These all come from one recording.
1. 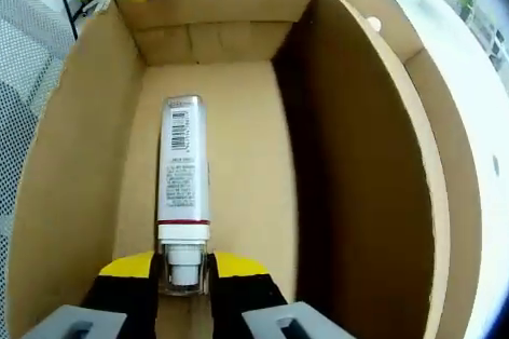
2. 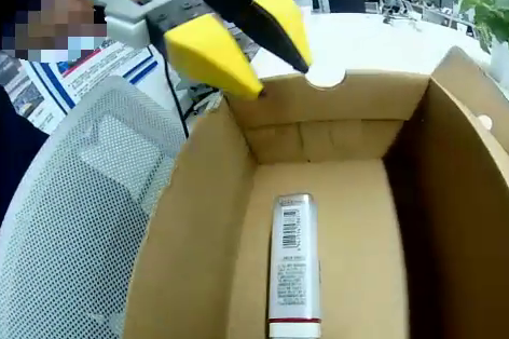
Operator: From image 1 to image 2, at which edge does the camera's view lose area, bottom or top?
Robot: Bottom
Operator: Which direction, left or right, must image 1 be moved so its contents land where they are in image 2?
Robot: Right
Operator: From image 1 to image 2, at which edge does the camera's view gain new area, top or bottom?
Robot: Top
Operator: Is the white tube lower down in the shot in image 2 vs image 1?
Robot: Yes
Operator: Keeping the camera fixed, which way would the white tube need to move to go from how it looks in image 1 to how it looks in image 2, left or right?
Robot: Right
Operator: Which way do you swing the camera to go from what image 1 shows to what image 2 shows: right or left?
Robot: Left
